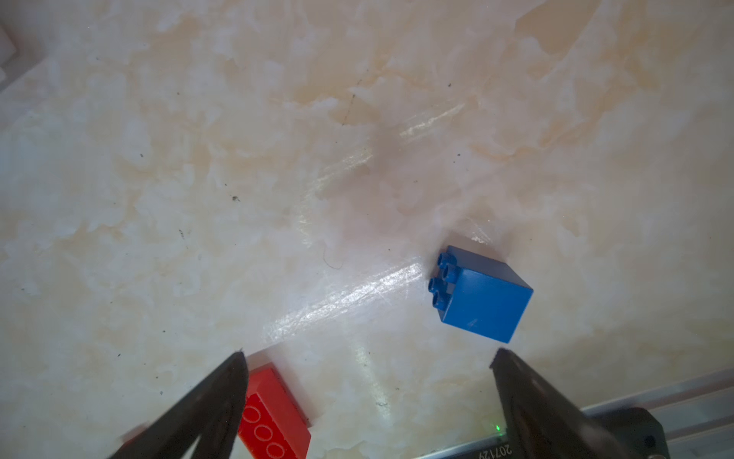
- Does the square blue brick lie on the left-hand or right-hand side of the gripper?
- right
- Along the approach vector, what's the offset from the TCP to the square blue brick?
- 4.1 cm
